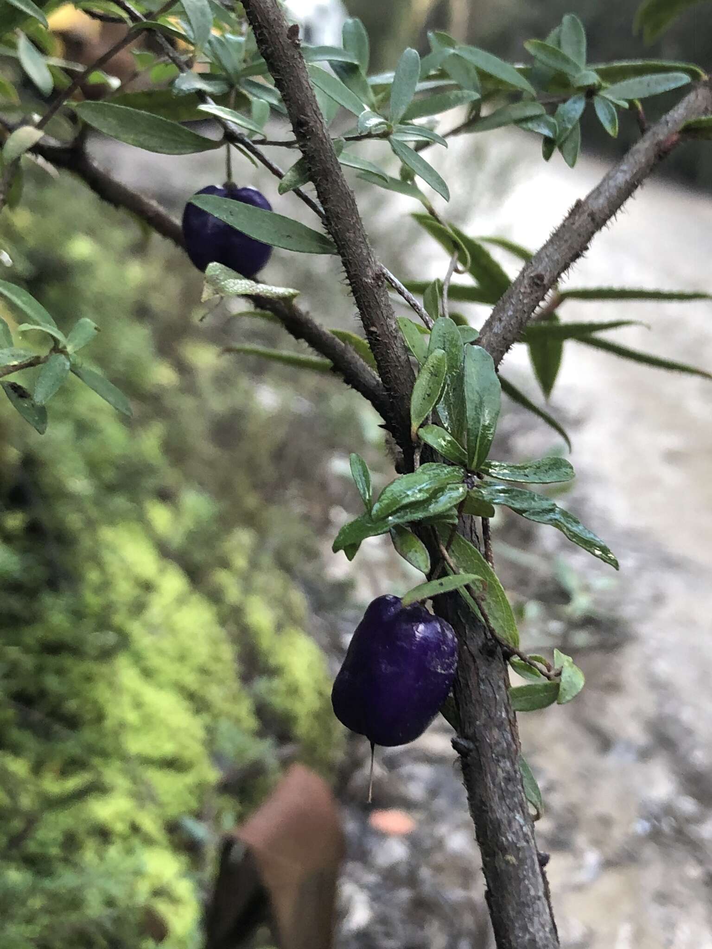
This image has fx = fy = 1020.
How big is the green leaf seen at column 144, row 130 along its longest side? 0.025 meters
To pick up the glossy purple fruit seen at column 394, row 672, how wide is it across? 0.016 meters
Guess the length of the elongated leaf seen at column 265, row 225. 0.025 meters
